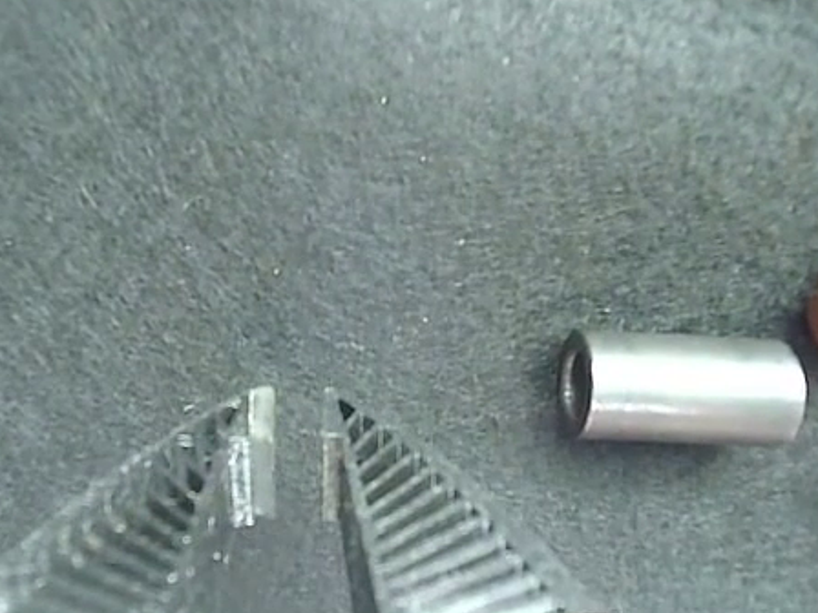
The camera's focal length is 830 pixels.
Operator: Does the loose sleeve measure wider than 3 cm across? Return JSON.
Robot: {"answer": false}
Operator: Report the depth value at the loose sleeve. Answer in cm. Roughly is fine. Return JSON.
Robot: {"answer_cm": 12}
